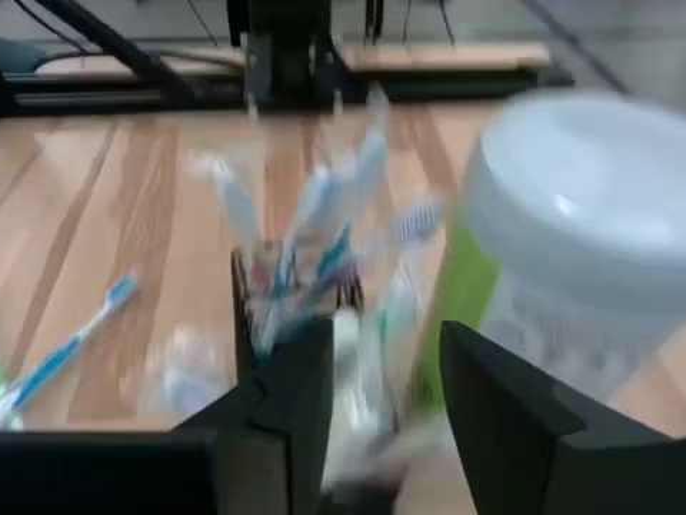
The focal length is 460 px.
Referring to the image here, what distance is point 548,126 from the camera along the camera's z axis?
7.39 inches

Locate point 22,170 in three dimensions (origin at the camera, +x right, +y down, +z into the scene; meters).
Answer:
(-0.344, -0.093, 0.493)

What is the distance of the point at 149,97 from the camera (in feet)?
1.88

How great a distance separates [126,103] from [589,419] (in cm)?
62.8

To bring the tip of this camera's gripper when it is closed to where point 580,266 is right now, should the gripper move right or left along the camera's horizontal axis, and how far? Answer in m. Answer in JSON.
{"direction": "right", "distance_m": 0.068}

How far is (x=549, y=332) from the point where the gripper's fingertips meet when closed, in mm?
97

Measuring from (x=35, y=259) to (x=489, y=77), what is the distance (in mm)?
593

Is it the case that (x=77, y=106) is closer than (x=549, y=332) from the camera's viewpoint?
No

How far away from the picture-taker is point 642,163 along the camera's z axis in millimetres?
172

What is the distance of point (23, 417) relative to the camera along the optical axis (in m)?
0.31

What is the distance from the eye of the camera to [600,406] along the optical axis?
0.210 ft

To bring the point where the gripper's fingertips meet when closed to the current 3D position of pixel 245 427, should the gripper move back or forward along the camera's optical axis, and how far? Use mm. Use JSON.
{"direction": "back", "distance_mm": 50}

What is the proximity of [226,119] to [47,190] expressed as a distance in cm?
21.5

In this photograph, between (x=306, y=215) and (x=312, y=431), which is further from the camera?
(x=306, y=215)

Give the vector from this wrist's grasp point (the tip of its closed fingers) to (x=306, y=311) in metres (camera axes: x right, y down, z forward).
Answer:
(-0.034, 0.015, 0.183)

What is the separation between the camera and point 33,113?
0.56 meters

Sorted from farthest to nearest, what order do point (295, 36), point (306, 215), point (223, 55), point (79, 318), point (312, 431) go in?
point (223, 55) → point (295, 36) → point (79, 318) → point (306, 215) → point (312, 431)

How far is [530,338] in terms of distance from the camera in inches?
7.25

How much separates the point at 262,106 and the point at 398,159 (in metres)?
0.18

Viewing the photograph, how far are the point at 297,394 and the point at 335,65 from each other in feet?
1.94

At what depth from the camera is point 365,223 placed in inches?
17.94

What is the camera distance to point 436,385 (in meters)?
0.27

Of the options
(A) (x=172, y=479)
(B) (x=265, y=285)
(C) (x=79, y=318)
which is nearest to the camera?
(A) (x=172, y=479)

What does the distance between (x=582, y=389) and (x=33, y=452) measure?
208 mm

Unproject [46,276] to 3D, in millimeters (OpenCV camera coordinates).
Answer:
(-255, 17, 395)

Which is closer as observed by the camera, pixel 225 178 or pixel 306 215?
pixel 225 178

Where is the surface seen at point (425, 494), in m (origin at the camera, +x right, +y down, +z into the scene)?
(0.051, 0.147, 0.286)
